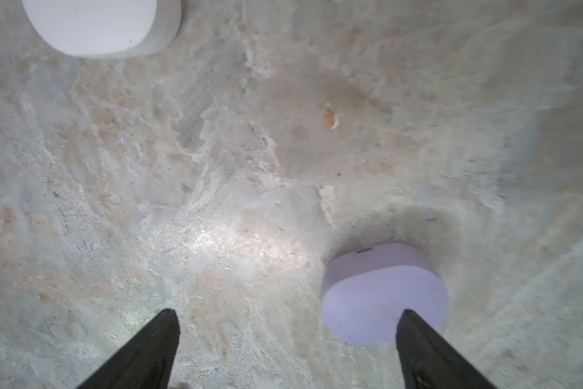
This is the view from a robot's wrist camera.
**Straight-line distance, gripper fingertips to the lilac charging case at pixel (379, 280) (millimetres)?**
52 millimetres

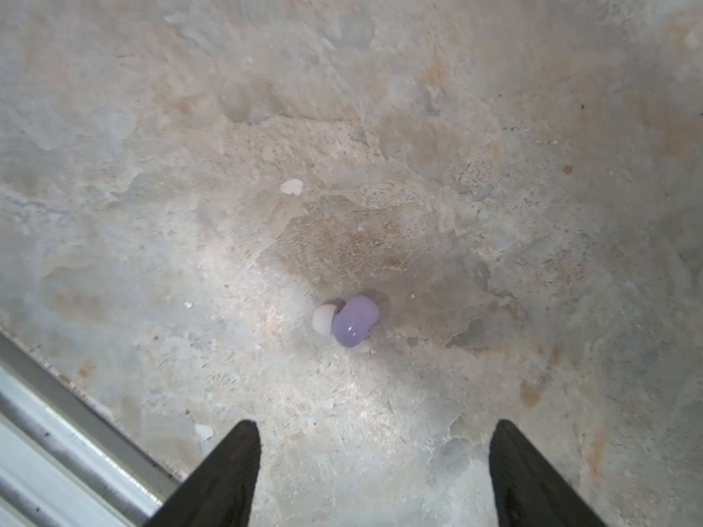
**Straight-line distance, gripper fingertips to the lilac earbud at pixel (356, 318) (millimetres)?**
59 millimetres

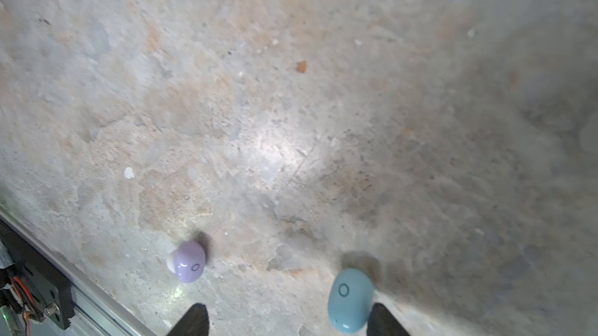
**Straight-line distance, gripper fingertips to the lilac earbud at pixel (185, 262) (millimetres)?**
62 millimetres

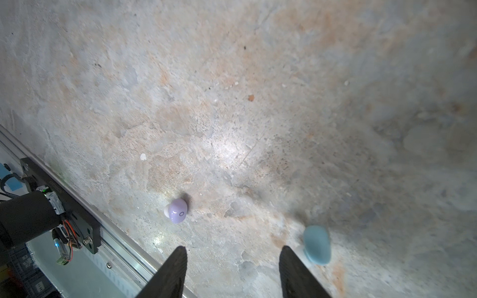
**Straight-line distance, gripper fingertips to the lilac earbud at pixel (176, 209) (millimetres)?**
67 millimetres

